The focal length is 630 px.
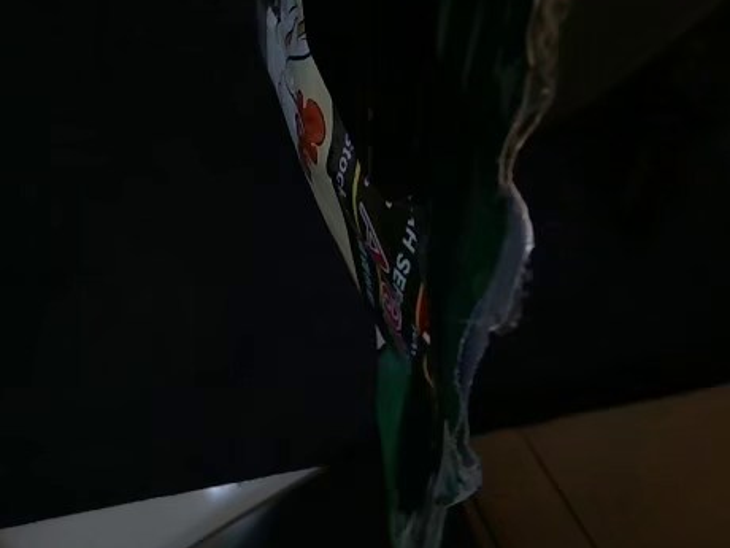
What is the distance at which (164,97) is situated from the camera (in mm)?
631

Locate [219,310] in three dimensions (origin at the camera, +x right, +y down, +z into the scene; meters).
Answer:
(-0.150, 0.038, 0.646)

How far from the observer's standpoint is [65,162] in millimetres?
637

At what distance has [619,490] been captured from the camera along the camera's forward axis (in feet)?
2.204

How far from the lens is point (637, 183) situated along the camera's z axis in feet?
2.101

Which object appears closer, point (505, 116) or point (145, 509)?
point (505, 116)

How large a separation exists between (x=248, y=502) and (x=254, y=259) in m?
0.257

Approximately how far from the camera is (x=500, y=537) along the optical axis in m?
0.671

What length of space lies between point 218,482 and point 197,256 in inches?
9.37

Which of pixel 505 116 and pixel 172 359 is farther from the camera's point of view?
pixel 172 359

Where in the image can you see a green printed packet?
(403, 308)

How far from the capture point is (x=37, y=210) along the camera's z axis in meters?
0.641

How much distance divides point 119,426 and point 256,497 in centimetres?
16.2

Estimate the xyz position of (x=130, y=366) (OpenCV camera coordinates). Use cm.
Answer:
(-24.4, 9.6, 65.1)

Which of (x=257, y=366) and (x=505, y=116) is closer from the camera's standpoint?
(x=505, y=116)

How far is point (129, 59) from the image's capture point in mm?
628

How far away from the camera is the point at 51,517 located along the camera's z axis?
66.2 cm

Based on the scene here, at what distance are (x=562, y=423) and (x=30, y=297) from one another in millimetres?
572
